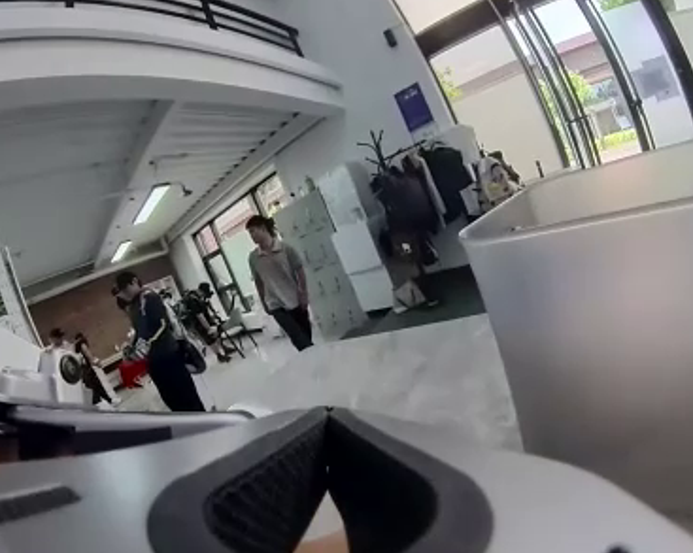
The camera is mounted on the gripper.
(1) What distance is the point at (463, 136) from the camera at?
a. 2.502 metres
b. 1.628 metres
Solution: a
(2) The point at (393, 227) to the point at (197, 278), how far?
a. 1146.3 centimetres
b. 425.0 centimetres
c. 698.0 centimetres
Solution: b
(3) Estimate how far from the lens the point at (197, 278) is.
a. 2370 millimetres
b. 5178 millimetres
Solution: b
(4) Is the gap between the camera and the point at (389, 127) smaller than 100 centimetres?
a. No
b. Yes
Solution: a
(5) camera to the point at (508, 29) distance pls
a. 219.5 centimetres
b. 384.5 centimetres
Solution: a
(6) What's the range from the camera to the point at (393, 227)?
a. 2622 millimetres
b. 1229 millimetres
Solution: a
